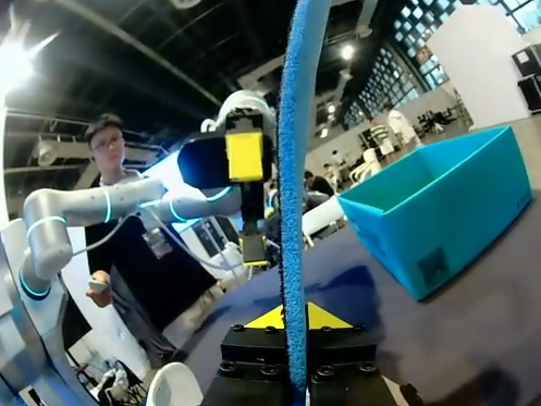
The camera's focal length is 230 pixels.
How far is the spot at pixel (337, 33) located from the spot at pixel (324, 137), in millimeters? Going straight from the spot at pixel (337, 33) to the spot at pixel (324, 137) covers 3530 millimeters.
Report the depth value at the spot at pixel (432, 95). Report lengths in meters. Looking through the camera, the spot at pixel (432, 95) is about 5.104 meters away.
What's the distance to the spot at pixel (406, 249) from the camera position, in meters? The spot at pixel (406, 249) appears at a camera distance of 0.238 meters.
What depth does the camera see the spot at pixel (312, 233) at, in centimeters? Relative to the camera, the spot at pixel (312, 233) sits at a depth of 167.6 centimeters.
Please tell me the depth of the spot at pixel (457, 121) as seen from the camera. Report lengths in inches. In this image, the depth of the spot at pixel (457, 121) is roughly 188.2 inches.
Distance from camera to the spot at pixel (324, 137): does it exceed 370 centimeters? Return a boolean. true
